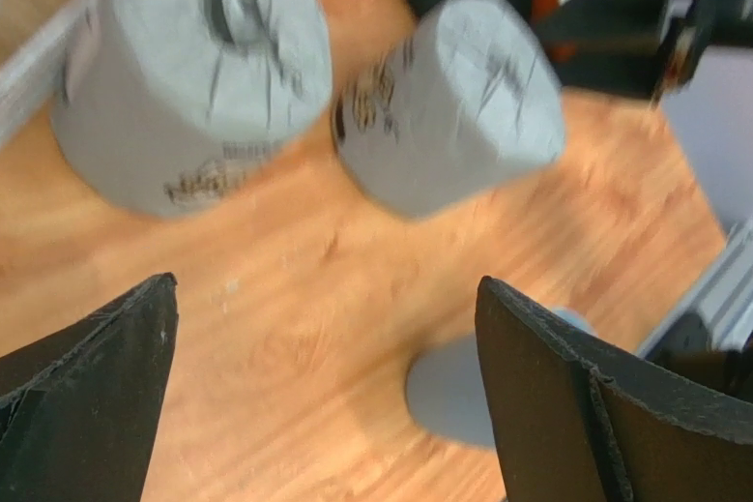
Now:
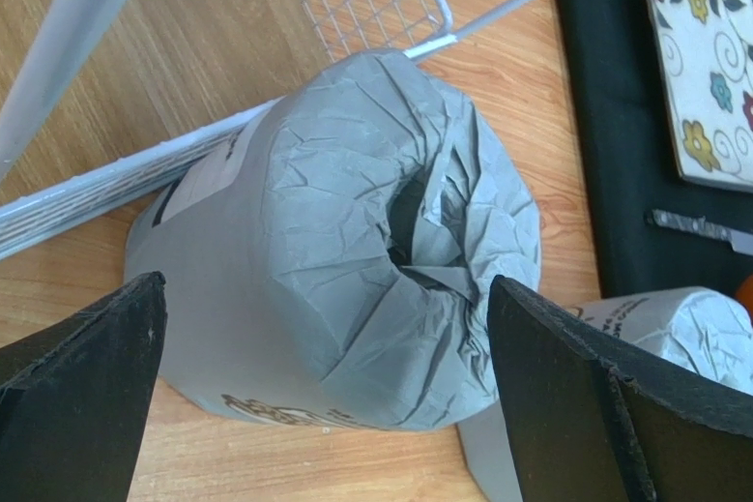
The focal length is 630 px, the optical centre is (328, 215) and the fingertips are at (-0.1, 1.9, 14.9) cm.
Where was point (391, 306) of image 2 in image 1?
[228, 68]
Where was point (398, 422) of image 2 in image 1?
[265, 131]
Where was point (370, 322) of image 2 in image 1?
[219, 80]
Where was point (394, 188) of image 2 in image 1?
out of view
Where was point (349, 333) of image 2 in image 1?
[209, 93]
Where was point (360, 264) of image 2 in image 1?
[199, 51]
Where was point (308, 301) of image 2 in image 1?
[178, 87]
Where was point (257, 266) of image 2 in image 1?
[139, 83]
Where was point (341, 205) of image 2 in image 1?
[173, 23]
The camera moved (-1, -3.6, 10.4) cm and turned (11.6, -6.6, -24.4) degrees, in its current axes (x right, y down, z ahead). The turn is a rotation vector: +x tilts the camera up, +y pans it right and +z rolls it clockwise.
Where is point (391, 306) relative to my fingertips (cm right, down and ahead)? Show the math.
Match in image 1: (228, 68)
Lens distortion: small
Without the rotation = (228, 68) rotated by (-11.6, 6.6, 24.4) degrees = (342, 183)
Parallax in y = 183 − 306 = -123 px
Pixels from centre = 183 − 215 = -32 px
Depth = (focal length × move down − pixels from centre × move ahead) ÷ parallax = (630 × (-3.6) − (-32) × 10.4) ÷ (-123) = (-2268 − (-332.8)) ÷ (-123) = -1935.2 ÷ (-123) = 15.7 cm
Right of the camera = (x − centre x) × depth ÷ focal length = (391 − 328) × 15.7 ÷ 630 = 1.6 cm
Down from the camera = (y − centre y) × depth ÷ focal length = (306 − 215) × 15.7 ÷ 630 = 2.3 cm
From the fingertips = (right, down, depth) − fingertips = (1.6, 2.3, 15.7) − (-0.1, 1.9, 14.9) = (1.7, 0.4, 0.8) cm
Would the fingertips close on that exact spot? yes
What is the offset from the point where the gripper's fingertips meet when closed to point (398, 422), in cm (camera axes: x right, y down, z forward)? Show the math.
Match in image 1: (265, 131)
Lens distortion: small
Without the rotation = (265, 131) rotated by (-11.6, 6.6, 24.4) degrees = (349, 252)
Parallax in y = 252 − 422 = -170 px
Pixels from centre = 252 − 215 = 37 px
Depth = (focal length × move down − pixels from centre × move ahead) ÷ parallax = (630 × (-3.6) − 37 × 10.4) ÷ (-170) = (-2268 − 384.8) ÷ (-170) = -2652.8 ÷ (-170) = 15.6 cm
Right of the camera = (x − centre x) × depth ÷ focal length = (398 − 328) × 15.6 ÷ 630 = 1.7 cm
Down from the camera = (y − centre y) × depth ÷ focal length = (422 − 215) × 15.6 ÷ 630 = 5.1 cm
From the fingertips = (right, down, depth) − fingertips = (1.7, 5.1, 15.6) − (-0.1, 1.9, 14.9) = (1.8, 3.2, 0.7) cm
Would the fingertips close on that exact spot? no
